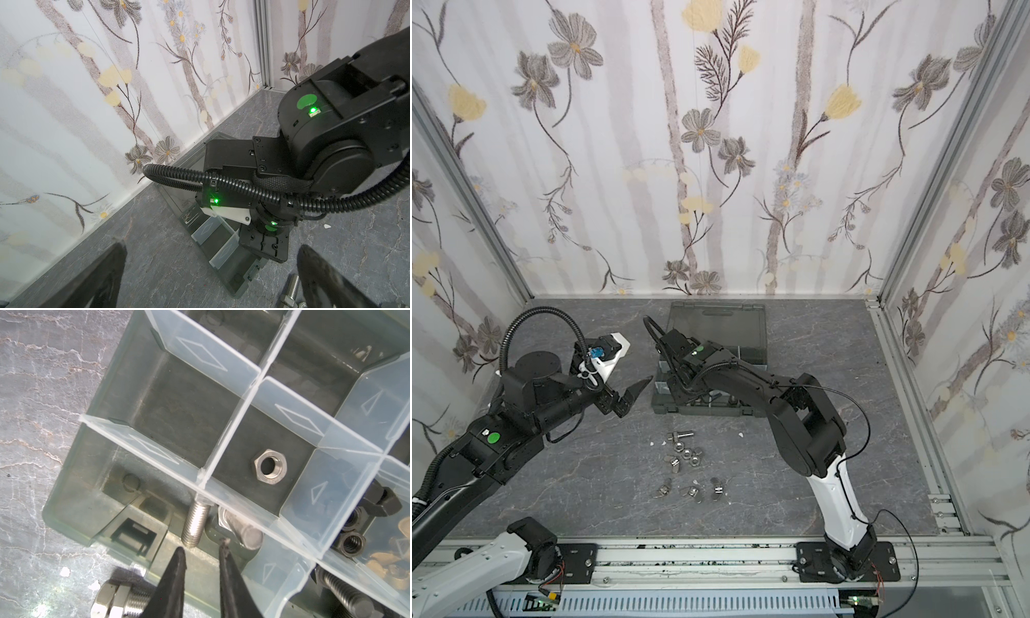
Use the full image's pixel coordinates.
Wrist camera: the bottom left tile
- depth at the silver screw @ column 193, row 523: 13.2 cm.
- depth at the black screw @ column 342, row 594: 12.8 cm.
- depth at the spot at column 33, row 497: 15.2 cm.
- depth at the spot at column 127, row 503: 15.1 cm.
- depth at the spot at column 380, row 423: 10.0 cm.
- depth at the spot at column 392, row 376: 10.7 cm.
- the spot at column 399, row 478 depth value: 10.8 cm.
